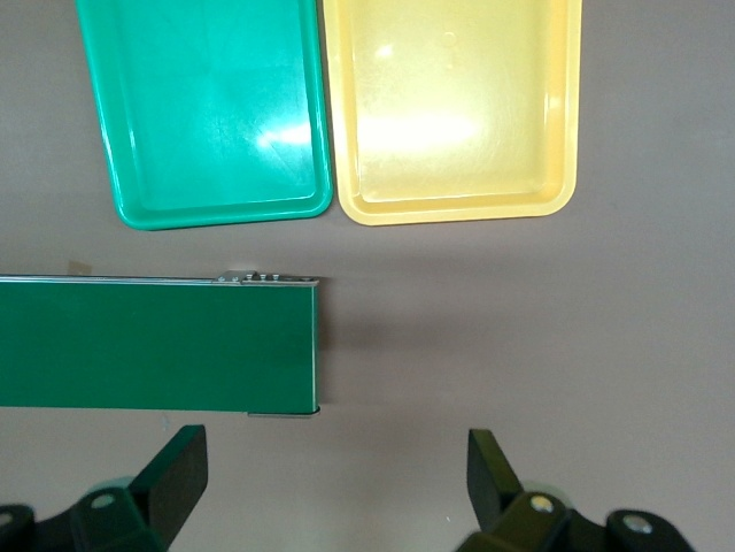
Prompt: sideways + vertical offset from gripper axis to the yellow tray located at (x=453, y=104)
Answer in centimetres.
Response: Right 10.8 centimetres, up 21.6 centimetres

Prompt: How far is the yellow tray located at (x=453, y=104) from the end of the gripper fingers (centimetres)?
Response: 43.7 centimetres

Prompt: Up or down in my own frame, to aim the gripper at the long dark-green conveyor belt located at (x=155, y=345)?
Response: Down

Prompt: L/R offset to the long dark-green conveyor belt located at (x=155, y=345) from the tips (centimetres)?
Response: Left 22.6 centimetres

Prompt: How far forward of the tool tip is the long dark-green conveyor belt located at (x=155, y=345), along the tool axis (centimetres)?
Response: 32.9 centimetres

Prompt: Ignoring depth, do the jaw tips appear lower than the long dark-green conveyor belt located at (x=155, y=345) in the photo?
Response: Yes

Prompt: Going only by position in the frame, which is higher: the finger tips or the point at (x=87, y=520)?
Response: The finger tips

